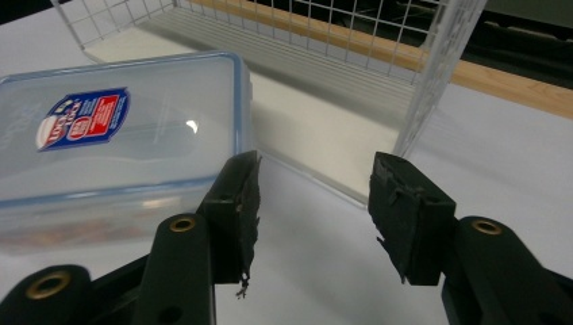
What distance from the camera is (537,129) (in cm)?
28.5

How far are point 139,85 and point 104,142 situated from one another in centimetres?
5.3

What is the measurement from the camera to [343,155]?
0.248 metres

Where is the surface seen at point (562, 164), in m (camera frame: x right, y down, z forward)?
(0.243, 0.002, 0.256)

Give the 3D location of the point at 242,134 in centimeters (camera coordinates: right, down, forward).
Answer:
(-2.5, -1.6, 17.1)

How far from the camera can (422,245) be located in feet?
0.244

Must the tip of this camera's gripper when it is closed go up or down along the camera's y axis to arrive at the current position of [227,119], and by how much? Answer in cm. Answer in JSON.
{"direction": "up", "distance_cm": 3.2}

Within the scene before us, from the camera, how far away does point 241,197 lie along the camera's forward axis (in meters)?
0.076

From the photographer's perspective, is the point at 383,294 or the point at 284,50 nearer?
the point at 383,294

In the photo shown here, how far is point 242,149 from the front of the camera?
0.537ft

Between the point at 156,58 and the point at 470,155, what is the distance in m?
0.278

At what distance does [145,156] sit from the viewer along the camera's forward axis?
6.43 inches

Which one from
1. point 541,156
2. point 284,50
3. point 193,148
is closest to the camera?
point 193,148

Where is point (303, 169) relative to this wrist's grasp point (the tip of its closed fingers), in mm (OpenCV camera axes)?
(6, 0, 134)

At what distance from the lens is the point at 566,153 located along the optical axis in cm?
26.4

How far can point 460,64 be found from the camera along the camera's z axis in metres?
0.389

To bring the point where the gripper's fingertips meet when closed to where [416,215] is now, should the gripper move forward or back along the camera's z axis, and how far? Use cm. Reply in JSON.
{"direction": "back", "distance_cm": 3.9}

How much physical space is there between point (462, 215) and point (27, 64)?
516mm

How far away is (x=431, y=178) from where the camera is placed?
0.247m

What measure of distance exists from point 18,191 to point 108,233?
0.161 feet

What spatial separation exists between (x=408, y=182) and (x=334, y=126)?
19.6cm

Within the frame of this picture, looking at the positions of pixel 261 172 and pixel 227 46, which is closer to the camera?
pixel 261 172

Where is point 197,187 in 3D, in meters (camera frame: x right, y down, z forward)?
(-0.044, 0.013, 0.148)

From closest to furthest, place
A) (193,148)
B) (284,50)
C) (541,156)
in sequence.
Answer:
1. (193,148)
2. (541,156)
3. (284,50)

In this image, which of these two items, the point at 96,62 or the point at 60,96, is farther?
the point at 96,62

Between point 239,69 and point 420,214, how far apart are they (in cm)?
17.1

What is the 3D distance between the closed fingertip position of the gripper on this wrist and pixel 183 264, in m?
0.064
